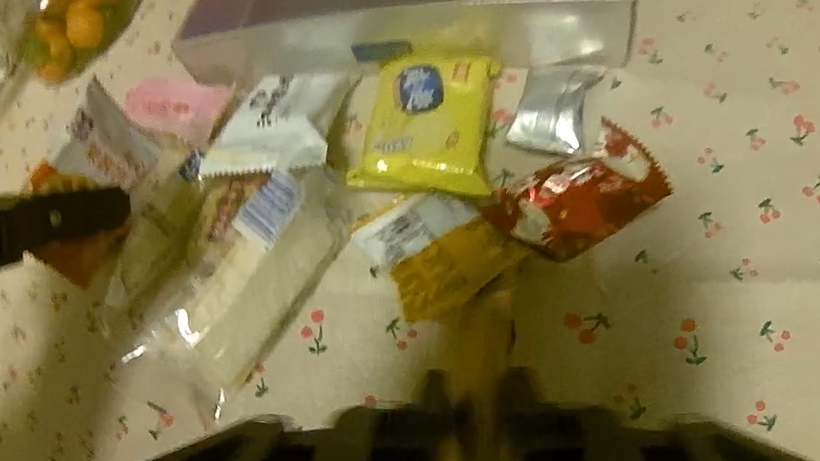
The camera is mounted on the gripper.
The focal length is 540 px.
If this photo were mirrored left to right, would the red packet @ (571, 204) end up on the right half? no
If one sentence says the cherry-print cloth @ (768, 299) is not left of centre and another says the cherry-print cloth @ (768, 299) is not right of centre, which sentence is correct, the second or the first? the first
